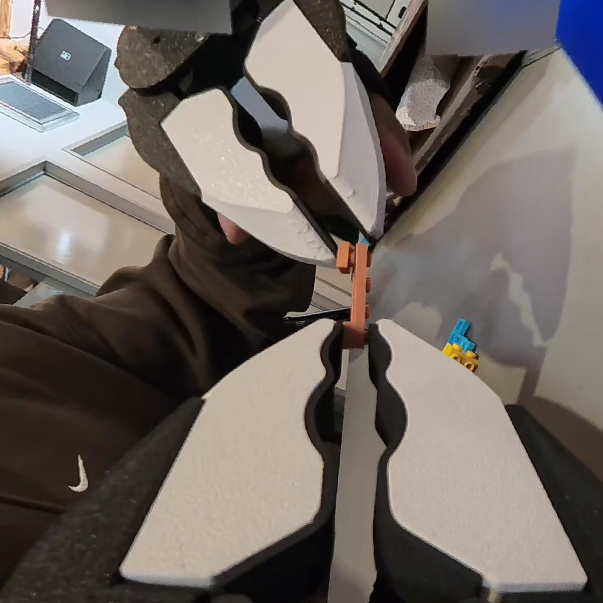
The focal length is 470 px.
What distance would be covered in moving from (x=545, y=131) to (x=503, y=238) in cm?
7.0

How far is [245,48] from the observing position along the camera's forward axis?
0.195 m

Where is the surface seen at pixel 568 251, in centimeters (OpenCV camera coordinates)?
(11.4, -2.1, 19.2)

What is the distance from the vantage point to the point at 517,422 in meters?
0.086

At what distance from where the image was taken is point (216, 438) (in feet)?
0.281

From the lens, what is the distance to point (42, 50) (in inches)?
156.32

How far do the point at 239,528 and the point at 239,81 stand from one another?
7.13 inches

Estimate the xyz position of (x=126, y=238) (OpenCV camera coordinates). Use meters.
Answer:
(-1.109, -0.387, 3.300)

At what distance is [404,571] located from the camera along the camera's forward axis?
66mm

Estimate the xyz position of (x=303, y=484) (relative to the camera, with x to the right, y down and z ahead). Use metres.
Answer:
(0.001, 0.030, 0.075)

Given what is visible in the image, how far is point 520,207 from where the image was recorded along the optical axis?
0.253m

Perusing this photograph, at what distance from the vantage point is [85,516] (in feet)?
0.237

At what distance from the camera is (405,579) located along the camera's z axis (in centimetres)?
6.7

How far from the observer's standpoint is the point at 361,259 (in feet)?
0.471
